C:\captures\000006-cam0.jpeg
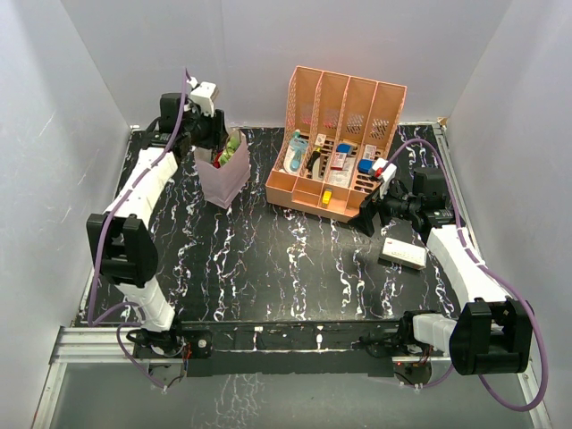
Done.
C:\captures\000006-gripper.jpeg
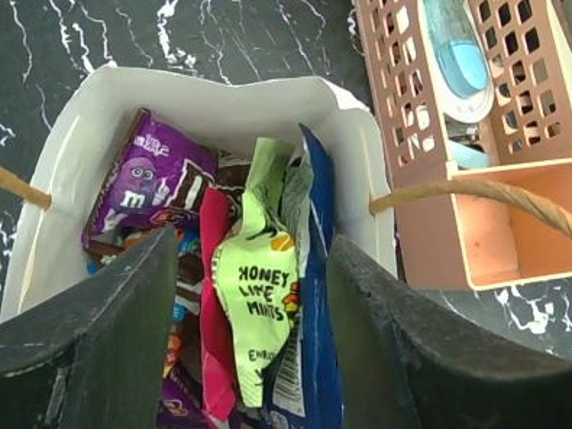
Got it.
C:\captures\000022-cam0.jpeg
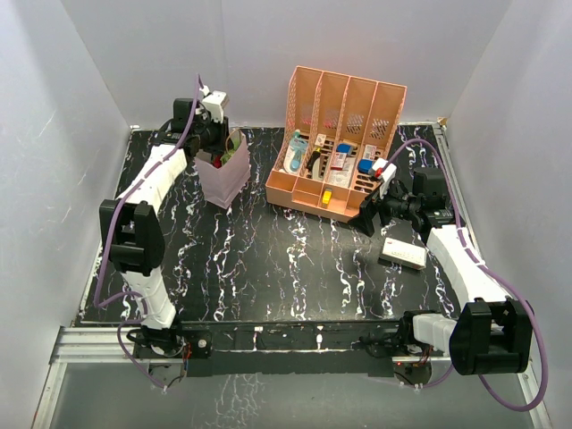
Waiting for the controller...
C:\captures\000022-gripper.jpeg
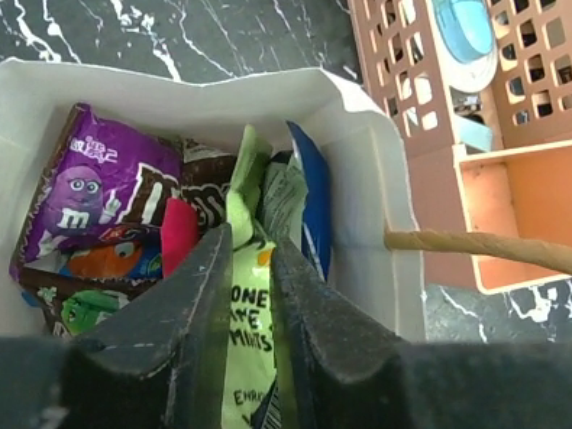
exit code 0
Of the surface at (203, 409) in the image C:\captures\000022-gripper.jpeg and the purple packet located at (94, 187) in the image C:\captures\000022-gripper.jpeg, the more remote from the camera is the purple packet located at (94, 187) in the image C:\captures\000022-gripper.jpeg.
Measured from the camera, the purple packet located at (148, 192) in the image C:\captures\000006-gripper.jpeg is 22.9 centimeters away.
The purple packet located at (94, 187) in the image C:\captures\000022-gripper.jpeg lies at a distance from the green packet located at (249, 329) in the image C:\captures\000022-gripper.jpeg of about 6.5 centimeters.
